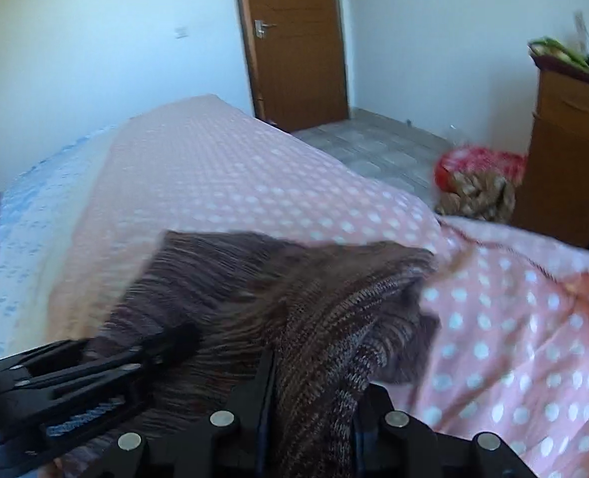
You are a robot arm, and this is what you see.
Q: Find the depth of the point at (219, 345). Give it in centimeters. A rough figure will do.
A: About 13 cm.
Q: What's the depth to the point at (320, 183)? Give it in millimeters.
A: About 351 mm.
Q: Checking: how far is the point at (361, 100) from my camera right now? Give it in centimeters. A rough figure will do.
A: About 251 cm.
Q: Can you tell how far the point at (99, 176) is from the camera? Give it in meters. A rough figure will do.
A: About 0.56 m.
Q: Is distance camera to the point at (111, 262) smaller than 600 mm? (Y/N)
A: Y.
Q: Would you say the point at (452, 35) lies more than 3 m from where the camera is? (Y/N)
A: N.
